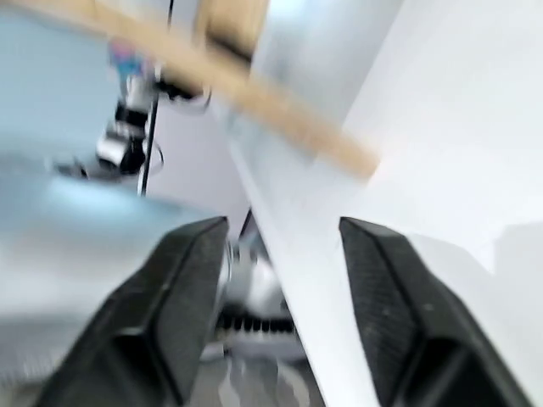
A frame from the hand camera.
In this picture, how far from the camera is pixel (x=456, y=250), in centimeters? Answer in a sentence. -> Seen from the camera, pixel (x=456, y=250) lies at a depth of 11.9 cm.
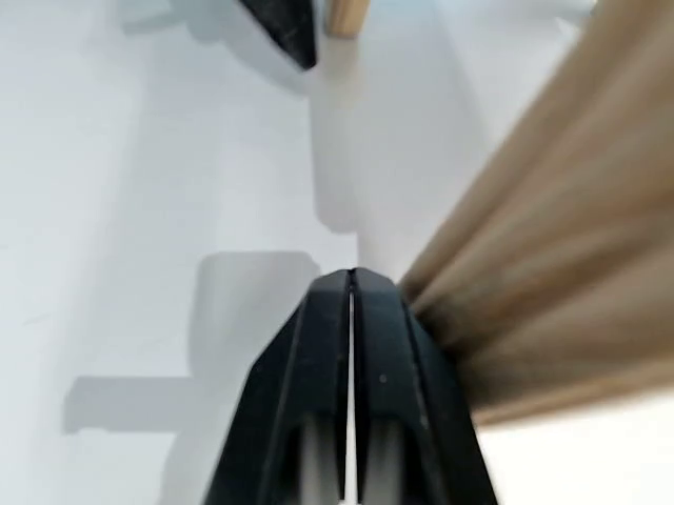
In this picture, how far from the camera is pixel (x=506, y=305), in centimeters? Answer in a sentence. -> Seen from the camera, pixel (x=506, y=305) lies at a depth of 6.2 cm.
